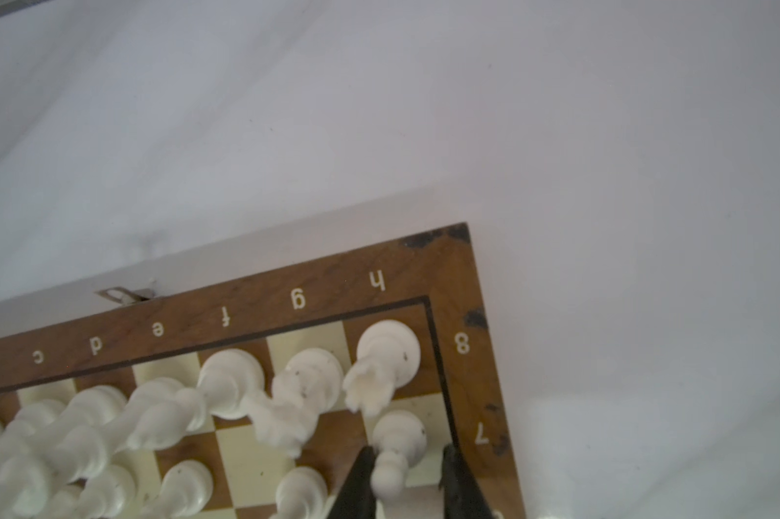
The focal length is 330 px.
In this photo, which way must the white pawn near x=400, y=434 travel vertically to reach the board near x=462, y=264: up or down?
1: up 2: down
1: up

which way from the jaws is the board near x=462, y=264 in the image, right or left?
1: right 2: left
1: right

